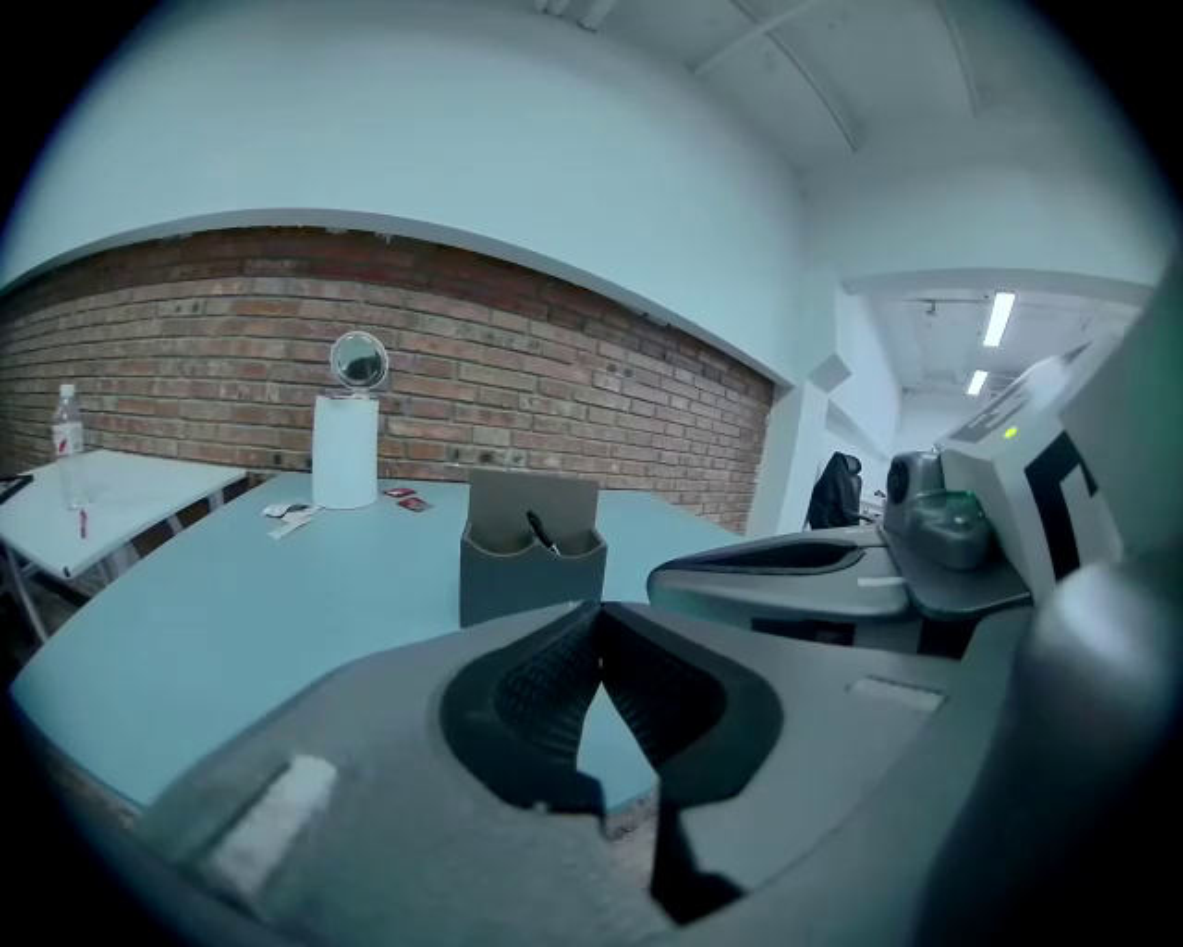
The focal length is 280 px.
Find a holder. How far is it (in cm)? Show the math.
Pixel: (531, 563)
Edge pixels: (460, 547), (604, 553)
Size in the image = √((604 − 460)² + (553 − 547)²) = 144 px
Actual size ≈ 15.0 cm
Distance from the camera = focal length × actual size ÷ size in the image = 280 × 15.0 ÷ 144 = 29.2 cm
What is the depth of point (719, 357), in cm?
114.2
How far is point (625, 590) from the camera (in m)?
0.383
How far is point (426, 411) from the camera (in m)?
0.671
